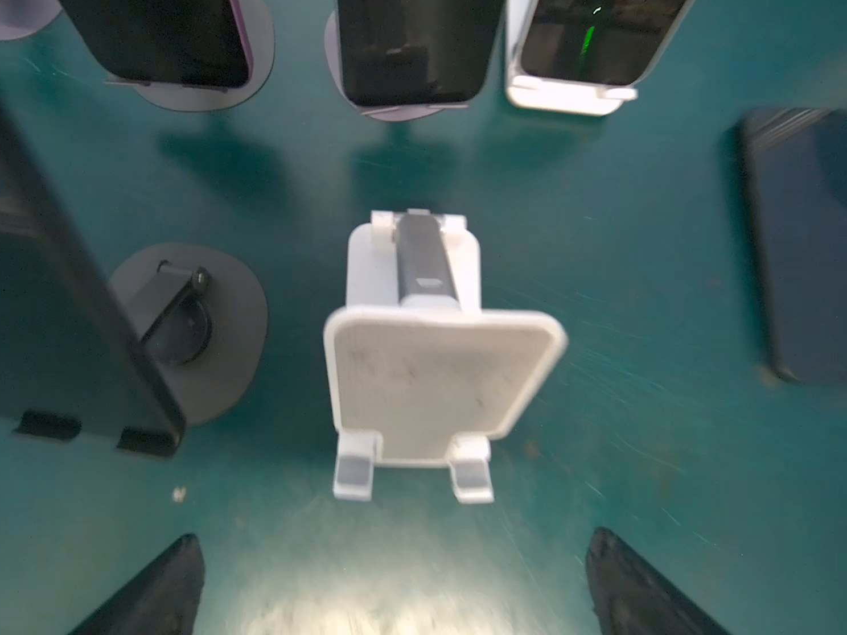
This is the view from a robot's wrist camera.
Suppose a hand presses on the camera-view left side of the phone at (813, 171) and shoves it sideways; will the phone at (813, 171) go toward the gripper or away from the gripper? Away from the gripper
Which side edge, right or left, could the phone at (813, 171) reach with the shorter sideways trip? Right
